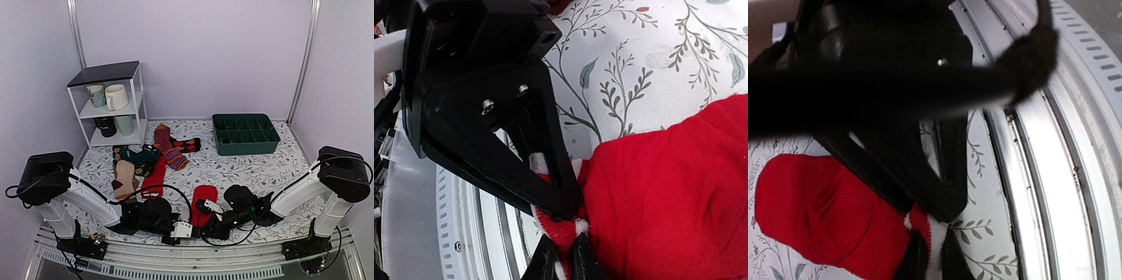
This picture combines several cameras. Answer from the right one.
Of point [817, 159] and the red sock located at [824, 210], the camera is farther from point [817, 159].
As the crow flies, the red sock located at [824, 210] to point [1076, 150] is 17 centimetres.
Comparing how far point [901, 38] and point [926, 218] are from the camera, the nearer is point [901, 38].
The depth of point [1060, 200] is 9 centimetres.
